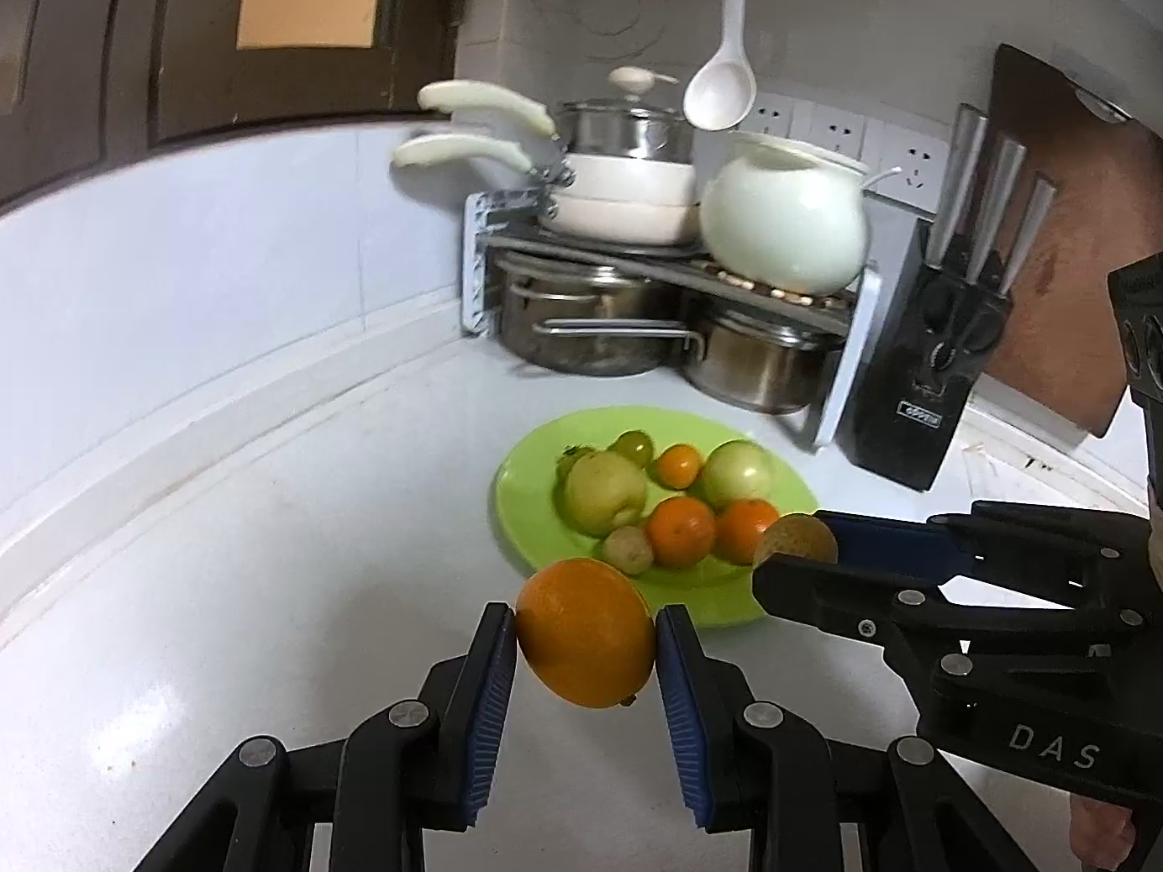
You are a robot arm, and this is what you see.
> If the image were rotated 90 degrees counterclockwise, would the orange near [583, 623] be above or below the black knife block near [943, 324]?
below
> If I add a logo on one half, which half makes it overlap the white ceramic pot near [784, 210], right or left?
right
> Starting at the orange near [583, 623] in the picture, which horizontal direction leads toward the black knife block near [943, 324], right or left?
right
